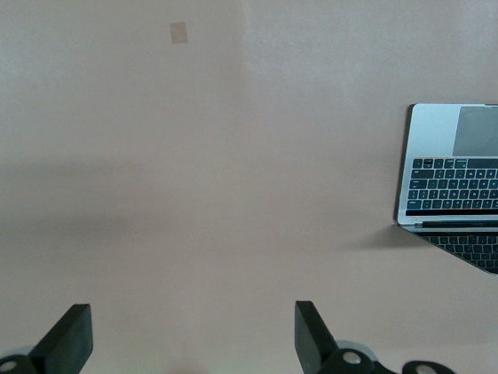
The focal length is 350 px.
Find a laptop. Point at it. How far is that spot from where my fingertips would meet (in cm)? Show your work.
Where the fingertips would meet: at (195, 309), depth ≈ 16.4 cm
Laptop: at (447, 201), depth ≈ 60.2 cm
Ahead = object depth − fingertip depth = 60.2 − 16.4 = 43.8 cm
Right of the fingertips ≈ 41.9 cm
Down from the fingertips ≈ -2.3 cm
Total distance = √(ahead² + right² + down²) = √(43.8² + 41.9² + (-2.3)²) = 60.7 cm
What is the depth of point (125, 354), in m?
0.63
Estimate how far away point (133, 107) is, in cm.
53.4
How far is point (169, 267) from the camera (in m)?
0.60
